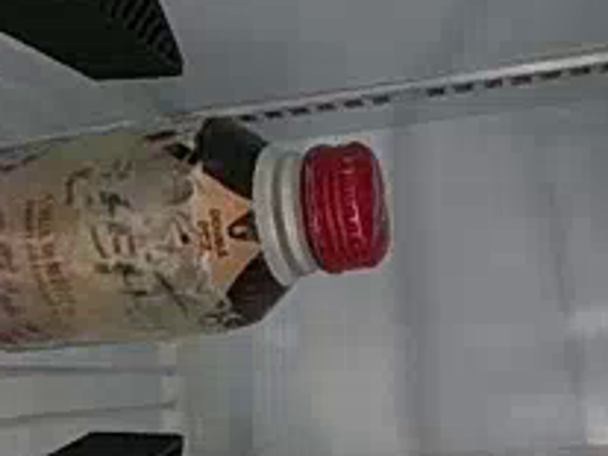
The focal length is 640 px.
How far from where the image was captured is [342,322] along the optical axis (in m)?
0.34

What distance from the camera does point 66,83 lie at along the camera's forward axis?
0.29 m

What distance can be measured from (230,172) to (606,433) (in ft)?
0.74

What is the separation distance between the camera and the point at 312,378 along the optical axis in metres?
0.34

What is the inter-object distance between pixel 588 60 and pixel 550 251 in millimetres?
95

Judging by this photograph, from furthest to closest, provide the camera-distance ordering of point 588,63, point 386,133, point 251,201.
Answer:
point 386,133
point 588,63
point 251,201

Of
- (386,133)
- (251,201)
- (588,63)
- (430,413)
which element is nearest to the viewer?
(251,201)

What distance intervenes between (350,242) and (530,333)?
171mm

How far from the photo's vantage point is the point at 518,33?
26.6 centimetres

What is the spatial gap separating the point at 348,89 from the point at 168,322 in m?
0.17

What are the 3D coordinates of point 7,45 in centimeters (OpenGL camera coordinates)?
(-10.5, 6.6, -25.5)

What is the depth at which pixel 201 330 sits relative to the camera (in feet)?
0.63

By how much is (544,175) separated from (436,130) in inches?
2.46

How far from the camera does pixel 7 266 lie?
0.19m

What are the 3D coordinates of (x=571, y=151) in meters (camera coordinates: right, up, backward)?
(0.139, 0.040, -0.316)

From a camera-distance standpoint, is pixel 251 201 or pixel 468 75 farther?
pixel 468 75

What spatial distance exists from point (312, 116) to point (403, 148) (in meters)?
0.05

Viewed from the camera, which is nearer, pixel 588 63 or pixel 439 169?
pixel 588 63

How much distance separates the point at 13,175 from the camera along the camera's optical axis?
0.20m

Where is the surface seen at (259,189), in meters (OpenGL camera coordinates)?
(-0.011, 0.010, -0.180)

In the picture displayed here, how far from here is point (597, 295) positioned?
0.984 feet

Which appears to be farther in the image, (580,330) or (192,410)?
(192,410)

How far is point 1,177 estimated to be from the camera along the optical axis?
196 millimetres
